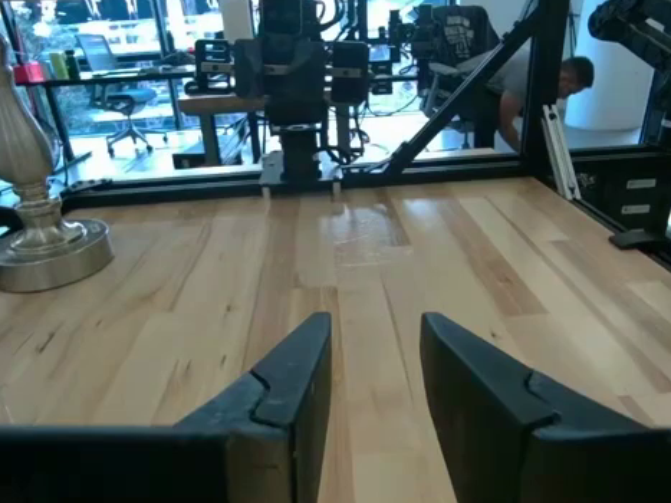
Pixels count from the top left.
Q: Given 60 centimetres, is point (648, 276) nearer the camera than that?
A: Yes
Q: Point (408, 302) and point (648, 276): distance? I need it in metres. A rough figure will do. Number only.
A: 0.23
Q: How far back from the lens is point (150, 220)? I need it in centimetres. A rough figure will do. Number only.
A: 65
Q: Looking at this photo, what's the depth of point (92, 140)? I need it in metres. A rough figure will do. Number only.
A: 4.01
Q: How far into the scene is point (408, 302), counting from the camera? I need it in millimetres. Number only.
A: 420
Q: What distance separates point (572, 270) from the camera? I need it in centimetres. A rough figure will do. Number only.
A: 45
